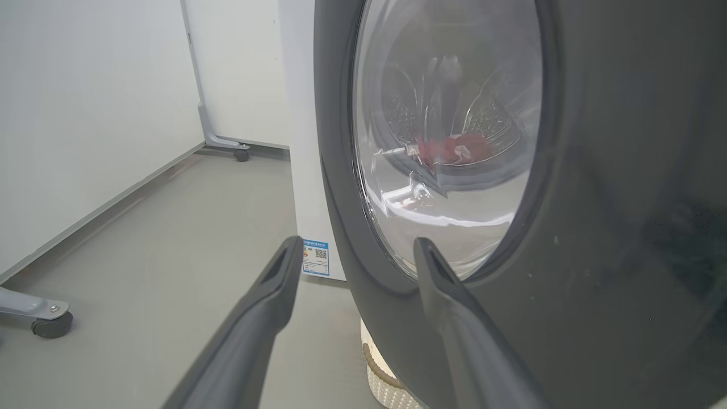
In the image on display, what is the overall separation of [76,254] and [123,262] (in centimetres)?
13.3

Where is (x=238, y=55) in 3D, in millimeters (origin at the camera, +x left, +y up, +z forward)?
(436, 498, 948)

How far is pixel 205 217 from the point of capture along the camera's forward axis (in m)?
0.829

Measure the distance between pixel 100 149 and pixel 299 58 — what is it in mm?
690

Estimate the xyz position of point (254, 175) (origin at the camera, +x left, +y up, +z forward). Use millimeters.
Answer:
(415, 86, 1049)

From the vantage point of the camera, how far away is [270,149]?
3.822 ft

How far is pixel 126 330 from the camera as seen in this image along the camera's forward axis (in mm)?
514

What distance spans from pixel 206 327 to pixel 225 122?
84.5 cm

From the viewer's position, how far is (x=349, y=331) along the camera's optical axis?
1.843 ft

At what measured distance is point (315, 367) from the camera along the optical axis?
498mm

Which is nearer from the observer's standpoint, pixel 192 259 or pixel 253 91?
pixel 192 259

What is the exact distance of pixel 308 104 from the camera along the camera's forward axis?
1.395 ft

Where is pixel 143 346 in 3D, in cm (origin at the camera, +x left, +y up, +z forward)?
(40.6, -27.4, 49.3)

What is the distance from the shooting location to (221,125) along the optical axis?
1.130 metres

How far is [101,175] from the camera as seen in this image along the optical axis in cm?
72.3

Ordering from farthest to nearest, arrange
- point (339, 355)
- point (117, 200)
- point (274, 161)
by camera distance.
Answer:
1. point (274, 161)
2. point (117, 200)
3. point (339, 355)

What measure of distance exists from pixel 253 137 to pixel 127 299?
73.3 centimetres

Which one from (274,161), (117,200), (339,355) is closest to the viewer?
(339,355)

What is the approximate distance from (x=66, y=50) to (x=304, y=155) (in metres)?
0.642

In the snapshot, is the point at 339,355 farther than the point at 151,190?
No

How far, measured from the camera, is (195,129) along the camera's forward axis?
3.541 feet

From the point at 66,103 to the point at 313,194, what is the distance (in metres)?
0.643

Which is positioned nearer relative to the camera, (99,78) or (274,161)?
(99,78)
